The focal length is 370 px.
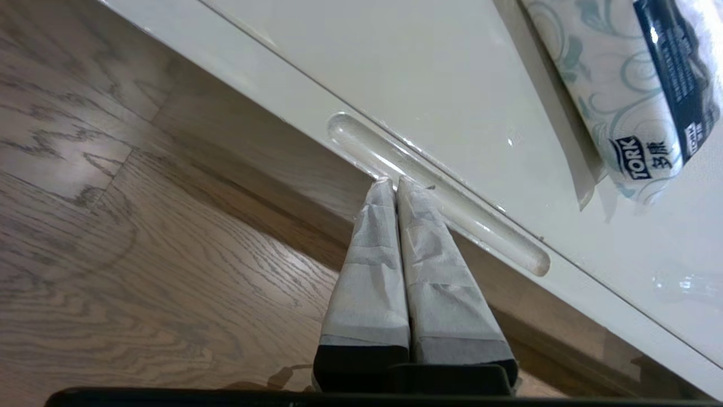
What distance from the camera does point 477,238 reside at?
0.16m

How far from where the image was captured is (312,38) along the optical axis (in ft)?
0.42

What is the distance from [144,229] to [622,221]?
27.70 inches

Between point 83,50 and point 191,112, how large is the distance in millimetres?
194

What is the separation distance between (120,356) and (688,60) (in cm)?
80.6

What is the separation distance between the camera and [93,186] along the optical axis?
628 mm

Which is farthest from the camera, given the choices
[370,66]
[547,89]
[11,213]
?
[11,213]

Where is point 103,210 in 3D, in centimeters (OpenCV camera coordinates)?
(-45.0, 0.1, 63.3)

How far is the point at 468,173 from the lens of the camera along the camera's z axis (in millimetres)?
156

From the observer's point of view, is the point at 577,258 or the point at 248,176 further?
the point at 248,176

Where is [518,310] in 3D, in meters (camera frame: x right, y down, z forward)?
(0.404, 0.260, 0.950)

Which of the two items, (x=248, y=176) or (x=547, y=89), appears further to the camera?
(x=248, y=176)

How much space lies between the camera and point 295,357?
0.75 meters

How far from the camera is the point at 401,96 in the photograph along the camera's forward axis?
0.465 ft

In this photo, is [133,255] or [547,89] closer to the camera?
[547,89]

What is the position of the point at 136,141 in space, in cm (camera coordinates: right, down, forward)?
(-40.4, -12.2, 65.3)

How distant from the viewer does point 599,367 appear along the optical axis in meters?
1.07

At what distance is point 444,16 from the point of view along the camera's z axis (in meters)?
0.15

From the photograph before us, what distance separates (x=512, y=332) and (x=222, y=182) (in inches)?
31.29

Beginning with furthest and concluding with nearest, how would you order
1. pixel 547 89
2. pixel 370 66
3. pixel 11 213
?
1. pixel 11 213
2. pixel 547 89
3. pixel 370 66

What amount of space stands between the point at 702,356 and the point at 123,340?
0.77 metres

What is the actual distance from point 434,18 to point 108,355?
754 millimetres

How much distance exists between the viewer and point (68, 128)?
618mm
